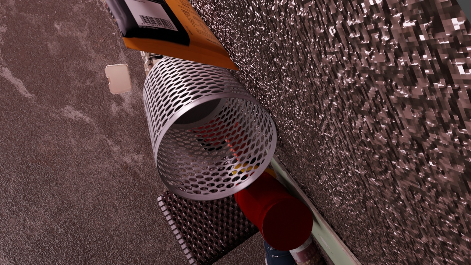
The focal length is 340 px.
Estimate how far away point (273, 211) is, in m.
0.522
